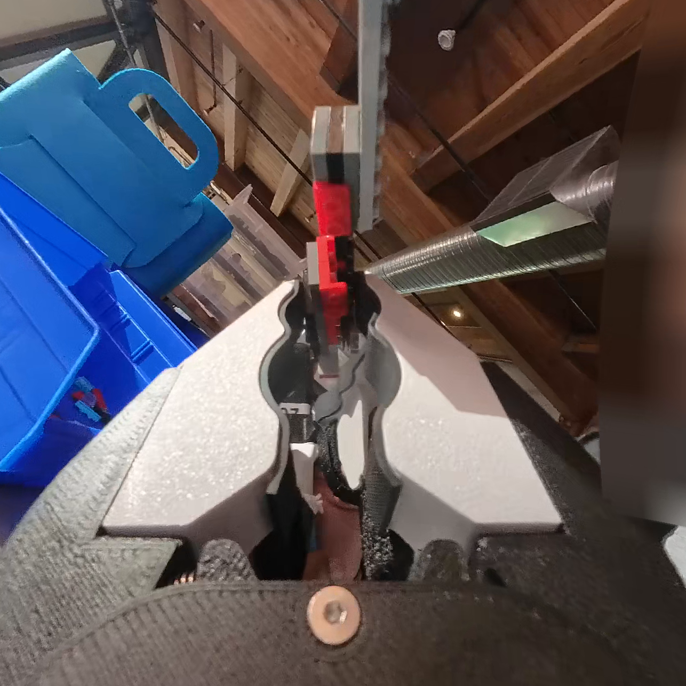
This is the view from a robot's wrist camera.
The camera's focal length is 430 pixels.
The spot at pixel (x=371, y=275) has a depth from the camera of 13 centimetres.
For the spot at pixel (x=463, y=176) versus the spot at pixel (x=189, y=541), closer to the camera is the spot at pixel (x=189, y=541).
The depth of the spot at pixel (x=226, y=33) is 365 centimetres.
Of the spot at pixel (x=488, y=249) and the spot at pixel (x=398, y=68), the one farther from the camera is the spot at pixel (x=398, y=68).
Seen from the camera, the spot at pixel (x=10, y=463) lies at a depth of 20 centimetres.
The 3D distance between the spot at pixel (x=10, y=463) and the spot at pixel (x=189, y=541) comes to 19 centimetres.
